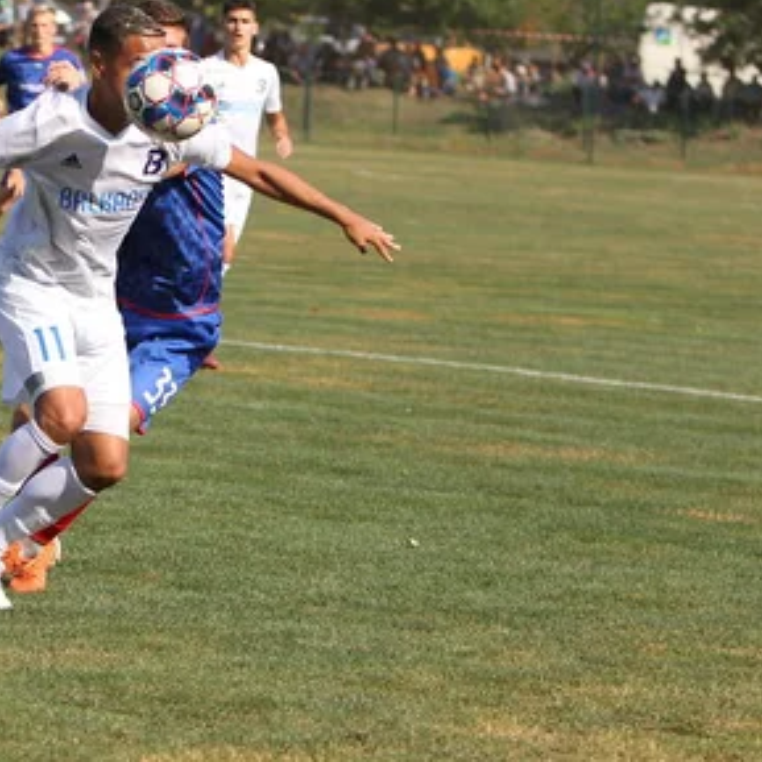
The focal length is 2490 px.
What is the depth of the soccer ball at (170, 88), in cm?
769.9
